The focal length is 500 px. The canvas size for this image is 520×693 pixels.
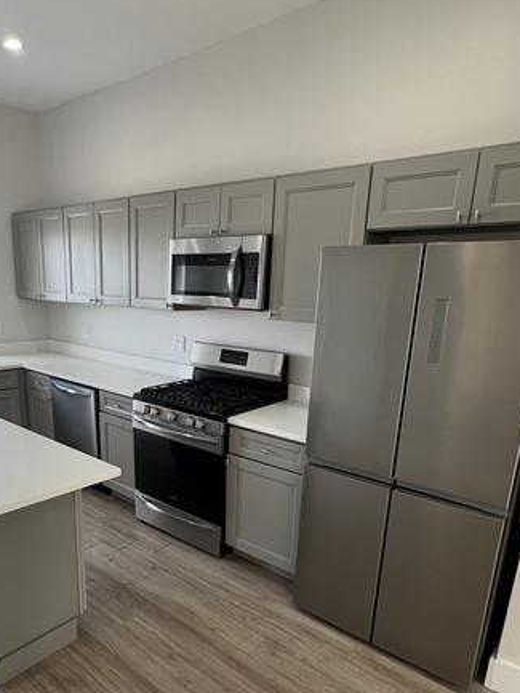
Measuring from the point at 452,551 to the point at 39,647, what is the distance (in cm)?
185

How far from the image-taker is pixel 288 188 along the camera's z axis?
2.93 metres

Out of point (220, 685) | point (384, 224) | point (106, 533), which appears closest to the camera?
point (220, 685)

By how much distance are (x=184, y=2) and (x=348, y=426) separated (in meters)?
2.59

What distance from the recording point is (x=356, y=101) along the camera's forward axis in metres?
3.10

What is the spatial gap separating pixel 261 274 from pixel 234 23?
64.0 inches

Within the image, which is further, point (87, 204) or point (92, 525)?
point (87, 204)

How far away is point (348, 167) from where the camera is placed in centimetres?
273

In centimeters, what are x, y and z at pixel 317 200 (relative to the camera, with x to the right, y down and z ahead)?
(27, -73, 283)

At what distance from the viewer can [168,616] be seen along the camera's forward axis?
2.34m

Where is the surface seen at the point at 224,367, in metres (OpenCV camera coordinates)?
(-0.27, 0.17, 3.52)

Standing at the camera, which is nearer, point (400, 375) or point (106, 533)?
point (400, 375)

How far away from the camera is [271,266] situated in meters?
3.02

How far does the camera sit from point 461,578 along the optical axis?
6.77 ft

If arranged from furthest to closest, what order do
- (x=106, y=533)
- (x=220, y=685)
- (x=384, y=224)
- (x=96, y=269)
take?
(x=96, y=269)
(x=106, y=533)
(x=384, y=224)
(x=220, y=685)

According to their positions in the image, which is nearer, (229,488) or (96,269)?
(229,488)

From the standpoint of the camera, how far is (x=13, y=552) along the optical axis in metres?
1.80

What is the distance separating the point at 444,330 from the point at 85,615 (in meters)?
2.15

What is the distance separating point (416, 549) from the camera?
215 cm

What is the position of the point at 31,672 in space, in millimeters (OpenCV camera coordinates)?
(-1004, 1435, 1869)

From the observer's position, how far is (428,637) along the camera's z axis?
2132 mm

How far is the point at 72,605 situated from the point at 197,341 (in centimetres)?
216

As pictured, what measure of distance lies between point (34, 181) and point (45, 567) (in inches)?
166
